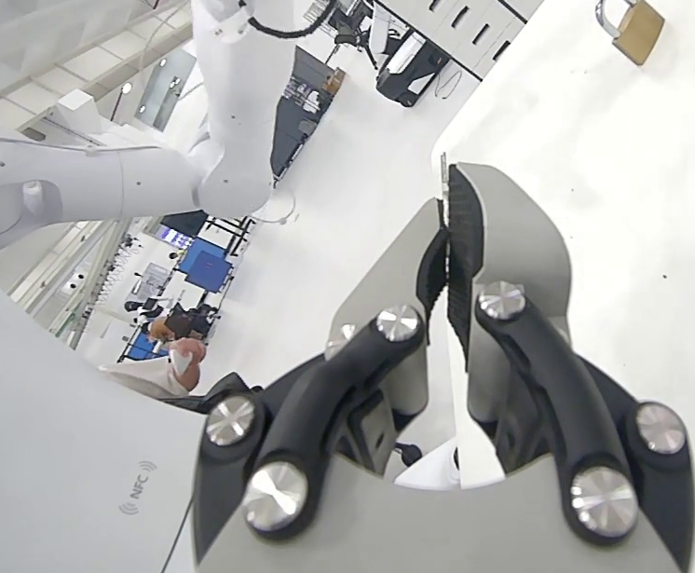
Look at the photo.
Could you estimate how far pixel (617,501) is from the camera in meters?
0.057 m.
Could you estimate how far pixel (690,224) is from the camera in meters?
0.221 m.
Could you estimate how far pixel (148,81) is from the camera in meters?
5.264 m.
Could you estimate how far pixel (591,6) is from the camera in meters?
0.397 m.
